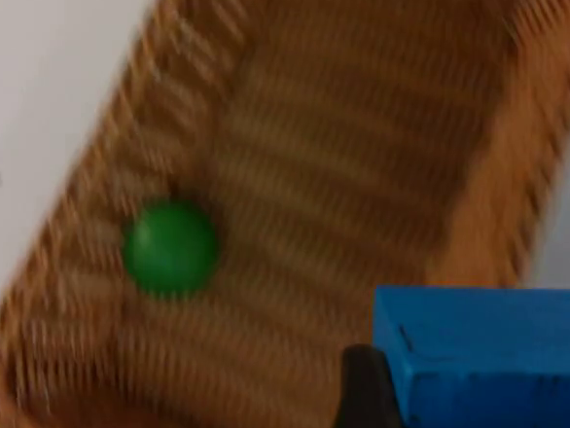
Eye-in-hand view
Which is further into the scene, the surface at (130, 58) or the blue block at (487, 362)?
=> The surface at (130, 58) is further.
Between the green ball at (171, 247) and the blue block at (487, 362), how far is it, in m?
=> It's about 0.181m.
How much distance separates the camera from the surface at (567, 36), in m?
=> Somewhere near 0.249m.
Tell me the distance from the camera to the surface at (94, 266). Give it in m.
=> Looks like 0.275m.
distance camera the surface at (227, 3)
Give it in m.
=> Looks like 0.304m.
So how far away from us is the green ball at (171, 247) in this picture, in m?
=> The green ball at (171, 247) sits about 0.261m away.
Tell me the distance from the viewpoint to the surface at (192, 286). Give it in m.
=> That's 0.275m.
How far does the camera sit from the surface at (304, 37), in m?
=> It's 0.311m away.
